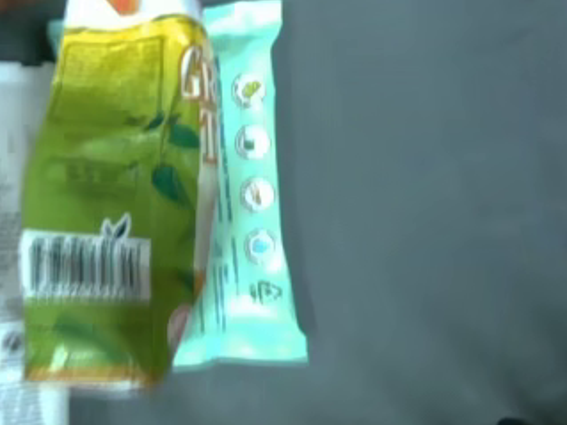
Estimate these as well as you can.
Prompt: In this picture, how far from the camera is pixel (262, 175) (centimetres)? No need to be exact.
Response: The distance between the lens and pixel (262, 175) is 21 cm.

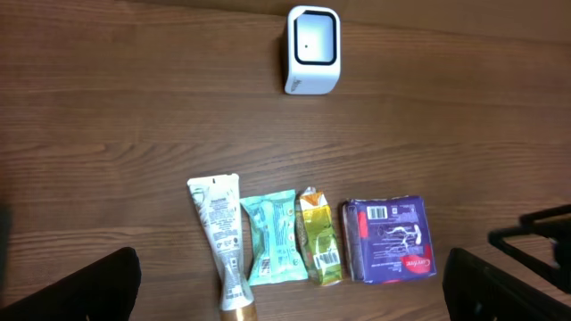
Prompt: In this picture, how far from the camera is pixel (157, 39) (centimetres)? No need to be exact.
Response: The distance between the lens and pixel (157, 39) is 49 cm.

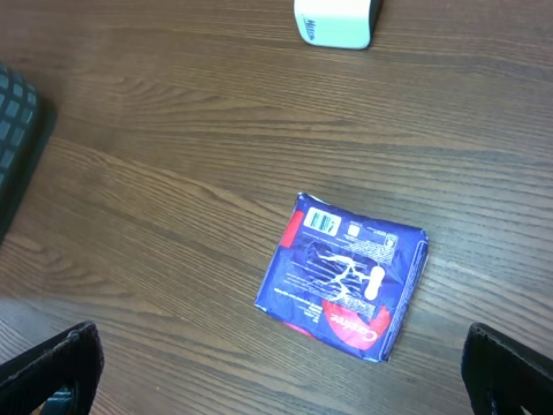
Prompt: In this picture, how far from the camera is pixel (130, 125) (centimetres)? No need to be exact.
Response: The distance between the lens and pixel (130, 125) is 55 cm.

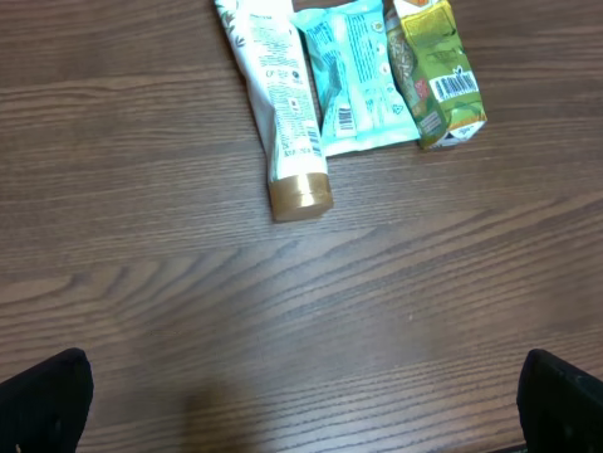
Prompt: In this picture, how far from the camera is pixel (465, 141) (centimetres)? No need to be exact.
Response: The distance between the lens and pixel (465, 141) is 38 cm.

